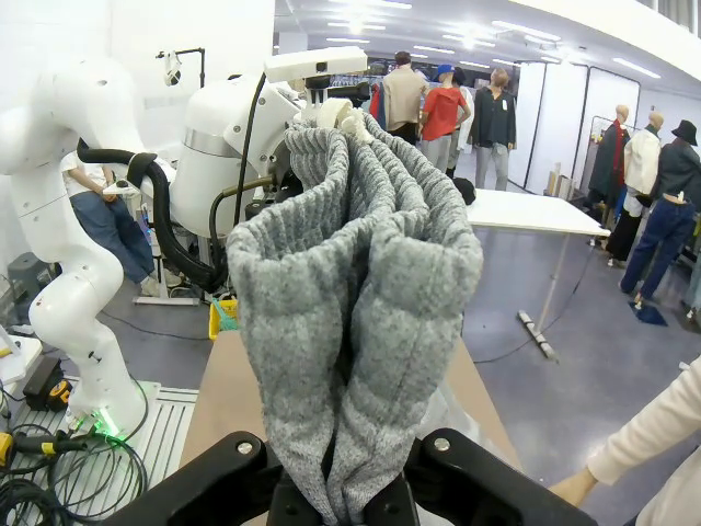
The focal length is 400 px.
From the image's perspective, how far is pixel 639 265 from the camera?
8.721 feet

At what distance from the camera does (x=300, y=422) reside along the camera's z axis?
3.01 inches

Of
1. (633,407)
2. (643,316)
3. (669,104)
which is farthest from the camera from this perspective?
(669,104)

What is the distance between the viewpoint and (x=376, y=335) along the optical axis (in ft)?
0.226

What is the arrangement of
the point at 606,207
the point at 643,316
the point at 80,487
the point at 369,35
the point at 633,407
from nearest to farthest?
the point at 80,487
the point at 633,407
the point at 643,316
the point at 606,207
the point at 369,35

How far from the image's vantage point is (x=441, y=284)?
0.064 metres

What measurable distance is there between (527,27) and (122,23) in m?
4.926

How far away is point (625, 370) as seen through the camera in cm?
203.2

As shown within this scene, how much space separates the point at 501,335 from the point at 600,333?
79.8cm

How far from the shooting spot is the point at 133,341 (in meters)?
2.123

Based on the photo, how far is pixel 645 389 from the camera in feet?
6.128

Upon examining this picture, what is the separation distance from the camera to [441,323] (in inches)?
2.62

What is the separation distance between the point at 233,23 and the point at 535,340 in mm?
3771

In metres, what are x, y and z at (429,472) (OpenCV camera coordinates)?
(0.020, 0.051, 0.091)

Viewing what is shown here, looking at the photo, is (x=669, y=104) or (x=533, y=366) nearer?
(x=533, y=366)

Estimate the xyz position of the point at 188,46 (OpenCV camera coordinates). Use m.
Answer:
(-1.565, -2.200, 3.186)

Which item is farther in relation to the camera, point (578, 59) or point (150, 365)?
point (578, 59)

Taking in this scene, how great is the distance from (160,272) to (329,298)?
8.644 ft

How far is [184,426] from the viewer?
810 mm

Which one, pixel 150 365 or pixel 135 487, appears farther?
pixel 150 365

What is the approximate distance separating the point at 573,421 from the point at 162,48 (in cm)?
441.1

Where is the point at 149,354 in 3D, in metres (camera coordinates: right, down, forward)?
(-1.141, 0.458, 2.029)

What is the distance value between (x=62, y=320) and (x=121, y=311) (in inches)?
82.42
